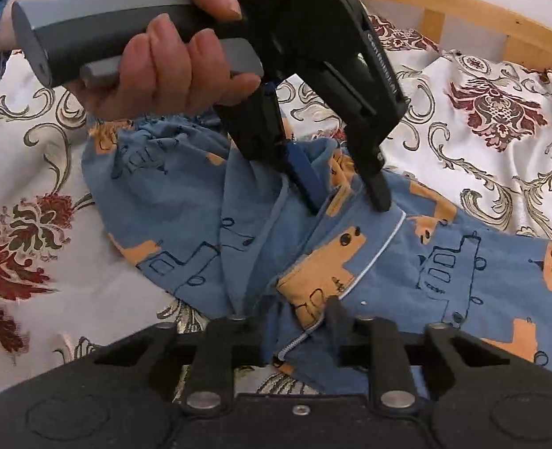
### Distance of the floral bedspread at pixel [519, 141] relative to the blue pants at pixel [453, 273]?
261mm

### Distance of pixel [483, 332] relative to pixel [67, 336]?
219mm

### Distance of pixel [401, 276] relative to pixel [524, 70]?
595mm

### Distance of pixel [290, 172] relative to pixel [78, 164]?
191mm

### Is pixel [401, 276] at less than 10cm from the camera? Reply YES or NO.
NO

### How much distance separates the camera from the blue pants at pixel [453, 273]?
194mm

